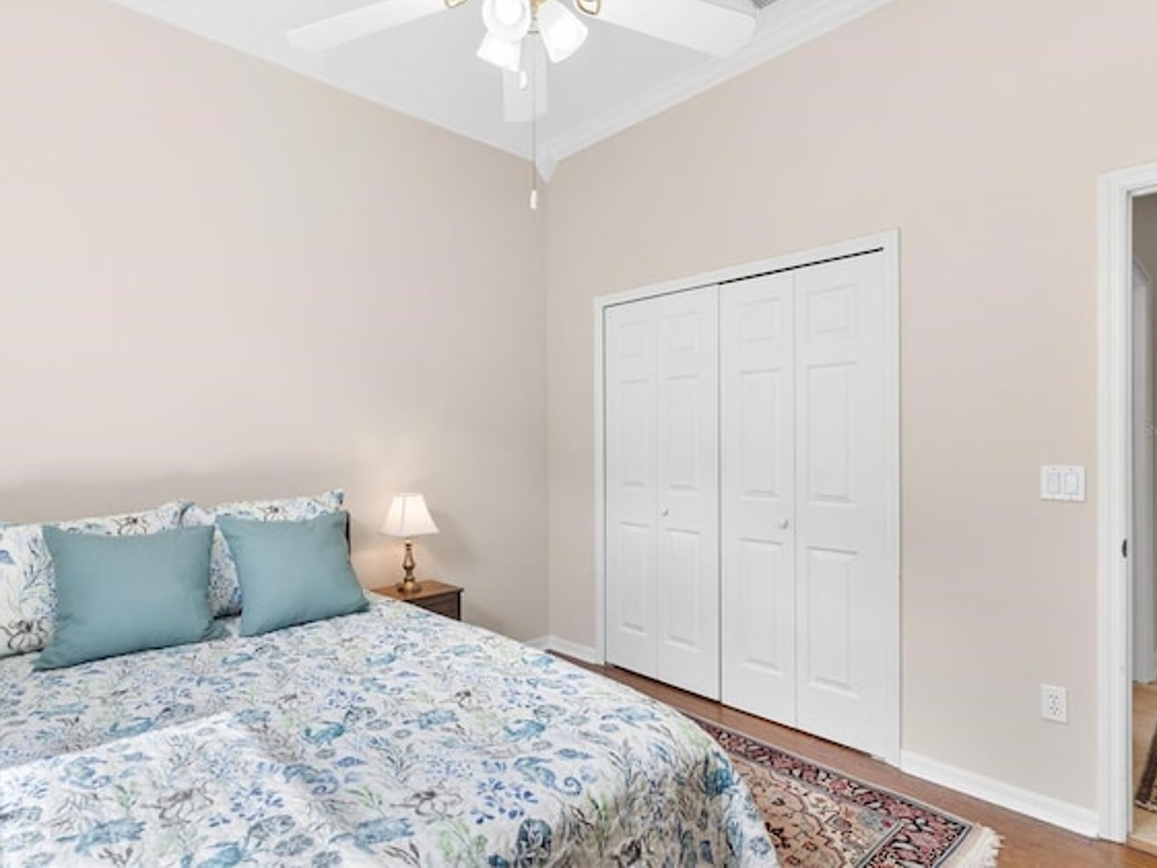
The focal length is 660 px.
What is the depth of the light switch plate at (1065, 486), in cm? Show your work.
Endpoints: (1040, 483), (1086, 483)
Real span ≈ 14.8 cm
Span in pixels = 1086 - 1040 = 46 px
Distance from the camera = focal length * real span / span in pixels = 660 * 14.8 / 46 = 212.3 cm
